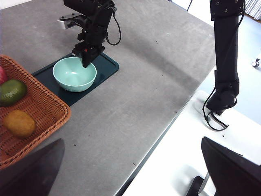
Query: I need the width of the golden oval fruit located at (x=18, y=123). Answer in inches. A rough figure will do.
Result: 3 in
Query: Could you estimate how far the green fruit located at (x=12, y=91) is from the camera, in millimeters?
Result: 466 mm
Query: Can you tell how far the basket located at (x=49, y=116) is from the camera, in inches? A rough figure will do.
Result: 20 in
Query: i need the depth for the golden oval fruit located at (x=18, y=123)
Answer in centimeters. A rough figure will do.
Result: 42 cm
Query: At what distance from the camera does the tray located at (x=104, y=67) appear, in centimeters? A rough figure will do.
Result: 65 cm
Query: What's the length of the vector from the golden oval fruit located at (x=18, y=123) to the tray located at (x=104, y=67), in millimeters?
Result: 326 mm
